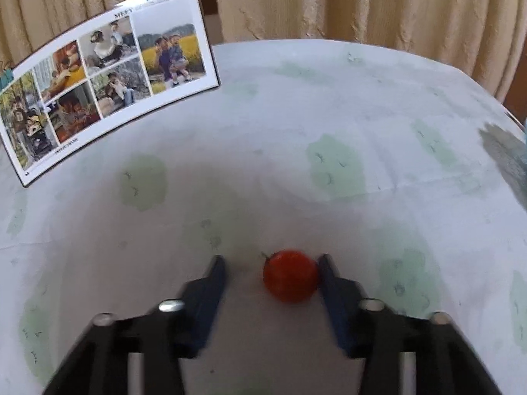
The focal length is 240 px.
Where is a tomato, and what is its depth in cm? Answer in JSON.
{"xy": [289, 273], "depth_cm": 10.4}
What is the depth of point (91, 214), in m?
0.15
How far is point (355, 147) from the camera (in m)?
0.19
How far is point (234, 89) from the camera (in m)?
0.26
